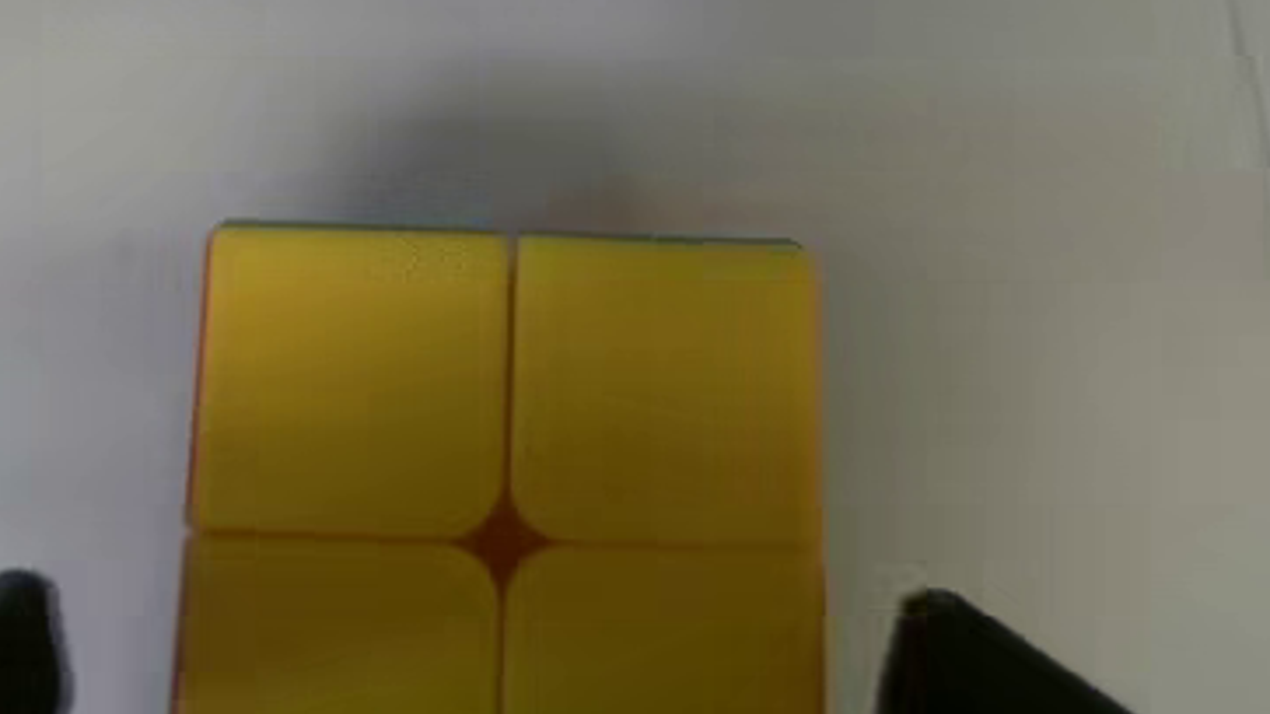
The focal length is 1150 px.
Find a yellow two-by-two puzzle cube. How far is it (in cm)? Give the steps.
Pixel: (498, 645)
Opposite edges: (190, 545), (816, 545)
Size in the image = 816 - 190 = 626 px
True size ≈ 5.0 cm
Distance from the camera = focal length · true size / size in the image = 1150 · 5.0 / 626 = 9.2 cm
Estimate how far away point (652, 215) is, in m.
0.15
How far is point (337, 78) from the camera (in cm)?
15.1
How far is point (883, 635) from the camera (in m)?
0.14
